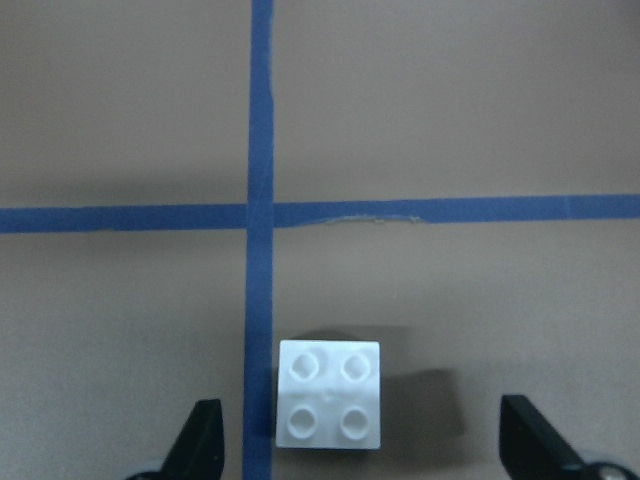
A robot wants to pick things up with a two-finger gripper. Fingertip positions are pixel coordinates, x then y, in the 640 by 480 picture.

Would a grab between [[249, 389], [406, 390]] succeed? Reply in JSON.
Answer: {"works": true}

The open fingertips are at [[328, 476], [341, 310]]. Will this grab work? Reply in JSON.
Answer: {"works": true}

